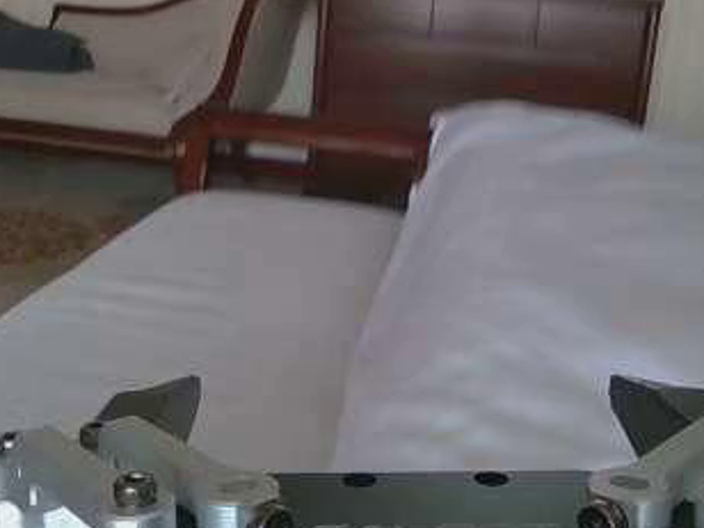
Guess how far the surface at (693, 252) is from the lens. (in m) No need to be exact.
The camera is 0.8 m from the surface at (693, 252).
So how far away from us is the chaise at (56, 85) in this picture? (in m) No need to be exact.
Estimated at 3.2 m.
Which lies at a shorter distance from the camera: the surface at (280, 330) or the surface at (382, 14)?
the surface at (280, 330)
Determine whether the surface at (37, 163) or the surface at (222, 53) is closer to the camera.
Closer: the surface at (222, 53)
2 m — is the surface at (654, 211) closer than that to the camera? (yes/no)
yes
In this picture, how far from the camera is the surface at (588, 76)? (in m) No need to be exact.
It's roughly 3.0 m from the lens.
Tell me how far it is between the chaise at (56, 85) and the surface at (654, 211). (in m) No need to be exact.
It comes to 2.6 m.
